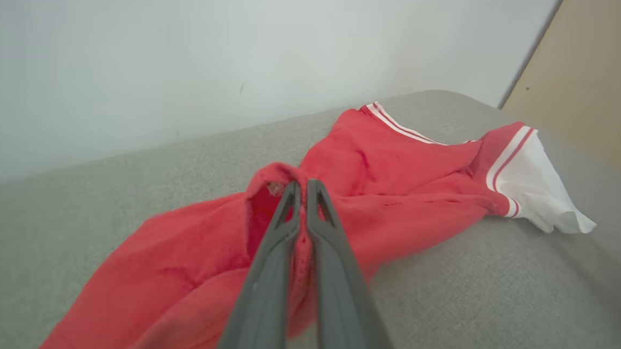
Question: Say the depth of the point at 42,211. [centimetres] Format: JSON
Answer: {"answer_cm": 23.5}

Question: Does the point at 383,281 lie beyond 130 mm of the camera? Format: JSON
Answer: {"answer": true}

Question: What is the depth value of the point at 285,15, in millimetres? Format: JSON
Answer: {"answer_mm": 450}

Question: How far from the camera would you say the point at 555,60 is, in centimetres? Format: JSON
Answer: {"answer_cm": 99.9}

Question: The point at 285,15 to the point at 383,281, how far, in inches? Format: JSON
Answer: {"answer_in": 17.5}

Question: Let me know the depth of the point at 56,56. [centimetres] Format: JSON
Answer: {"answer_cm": 30.5}

